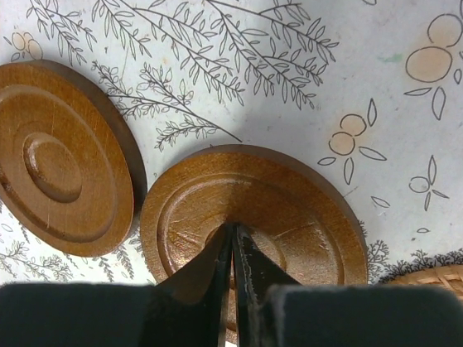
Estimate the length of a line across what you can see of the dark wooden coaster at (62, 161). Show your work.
Actual size ≈ 10.3 cm
Edge pixels: (0, 66), (119, 244)
Size in the image = sqrt((119 - 0)^2 + (244 - 66)^2) = 214 px
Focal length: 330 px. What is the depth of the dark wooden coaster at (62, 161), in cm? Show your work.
Depth = focal length * actual size / size in the image = 330 * 10.3 / 214 = 15.9 cm
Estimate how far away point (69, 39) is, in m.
0.145
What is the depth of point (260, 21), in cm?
11.4
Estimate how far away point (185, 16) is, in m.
0.122
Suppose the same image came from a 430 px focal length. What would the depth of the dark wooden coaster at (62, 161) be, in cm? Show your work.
Depth = focal length * actual size / size in the image = 430 * 10.3 / 214 = 20.7 cm
